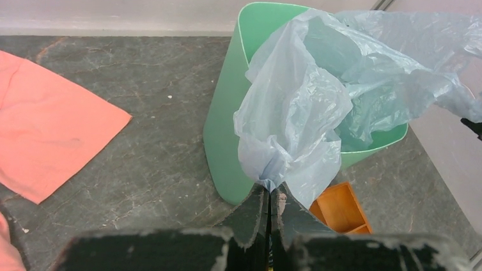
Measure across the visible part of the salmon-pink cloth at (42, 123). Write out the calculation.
Actual span ≈ 18.4 cm
Opposite edges: (7, 187), (67, 80)
Span in the image = √((67 − 7)² + (187 − 80)²) = 123 px
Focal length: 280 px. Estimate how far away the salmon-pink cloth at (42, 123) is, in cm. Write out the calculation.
Distance from the camera = focal length × actual span ÷ span in the image = 280 × 18.4 ÷ 123 = 41.9 cm
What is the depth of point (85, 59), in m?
0.479
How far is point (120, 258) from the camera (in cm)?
3.1
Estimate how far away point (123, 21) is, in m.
0.536
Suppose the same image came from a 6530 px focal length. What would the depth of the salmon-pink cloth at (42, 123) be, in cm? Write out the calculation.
Distance from the camera = focal length × actual span ÷ span in the image = 6530 × 18.4 ÷ 123 = 976.8 cm
